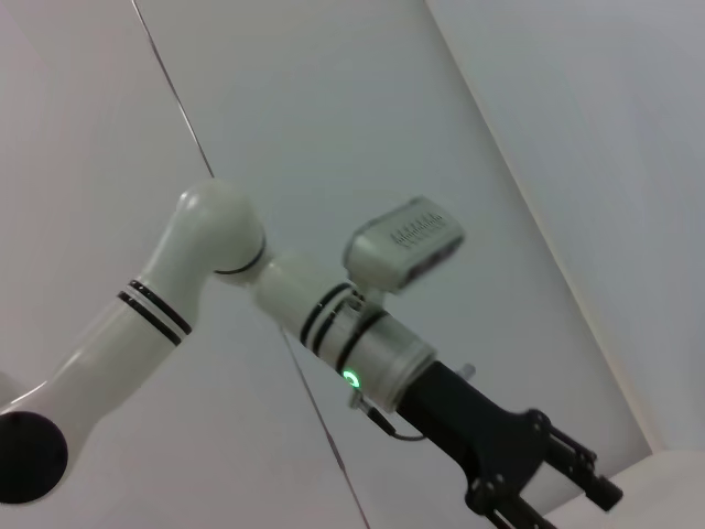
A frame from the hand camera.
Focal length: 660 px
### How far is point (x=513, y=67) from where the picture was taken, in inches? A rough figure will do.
The range from the camera to point (x=513, y=67) is 34 in.

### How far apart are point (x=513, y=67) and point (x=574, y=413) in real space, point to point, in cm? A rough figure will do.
Taking depth into account, point (x=513, y=67) and point (x=574, y=413) are 46 cm apart.

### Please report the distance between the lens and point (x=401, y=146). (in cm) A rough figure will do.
Along the camera's viewing axis, point (x=401, y=146) is 94 cm out.

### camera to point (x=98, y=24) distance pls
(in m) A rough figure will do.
Point (x=98, y=24) appears at a camera distance of 0.92 m.

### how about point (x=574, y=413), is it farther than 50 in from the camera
no

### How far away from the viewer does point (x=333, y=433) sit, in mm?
From the lens, point (x=333, y=433) is about 856 mm away.

